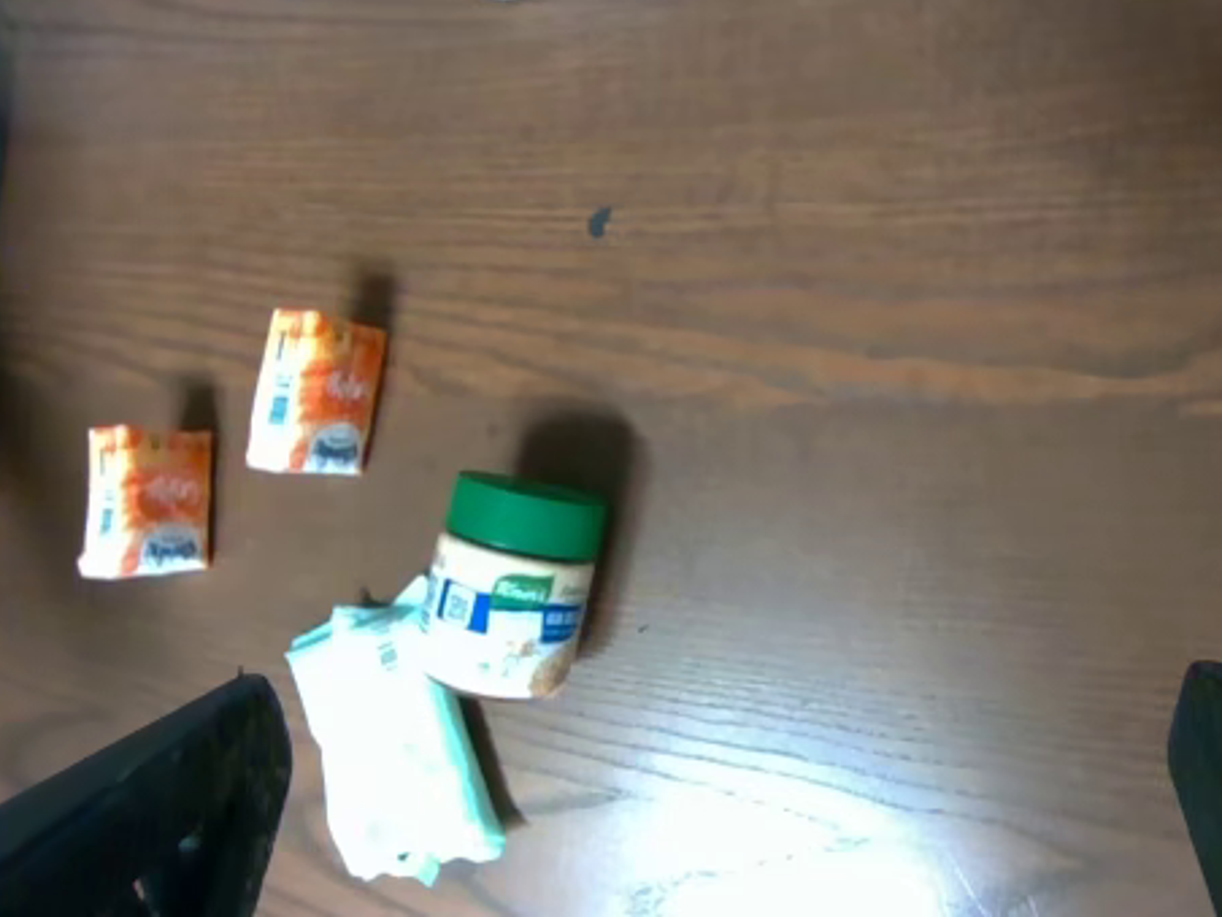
> Estimate the packet located at (317, 393)'s real width, not how big it looks in the image. (Unit: mm)
About 54 millimeters
> i need the depth for the packet located at (317, 393)
(Unit: mm)
About 405 millimeters
